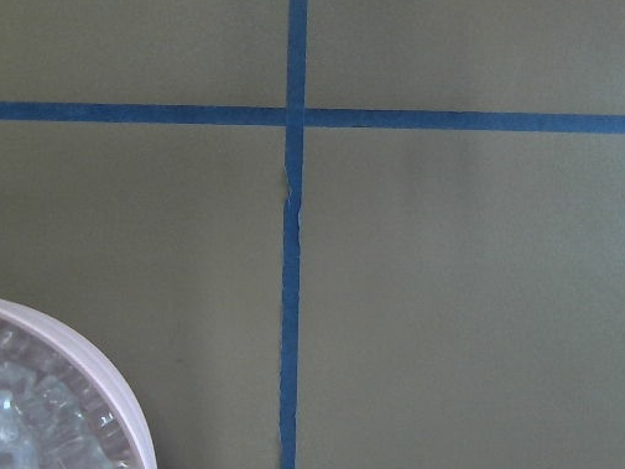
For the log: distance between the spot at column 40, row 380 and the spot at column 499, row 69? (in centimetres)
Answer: Approximately 28.8 centimetres.
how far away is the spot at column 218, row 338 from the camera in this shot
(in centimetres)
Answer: Depth: 32.4 centimetres.
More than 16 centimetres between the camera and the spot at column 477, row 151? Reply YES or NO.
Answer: YES.
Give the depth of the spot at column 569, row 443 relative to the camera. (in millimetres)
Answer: Roughly 335 millimetres from the viewpoint.
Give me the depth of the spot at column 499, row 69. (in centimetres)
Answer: Its depth is about 32.3 centimetres.
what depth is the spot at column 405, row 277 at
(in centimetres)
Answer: It's roughly 32.6 centimetres from the lens.
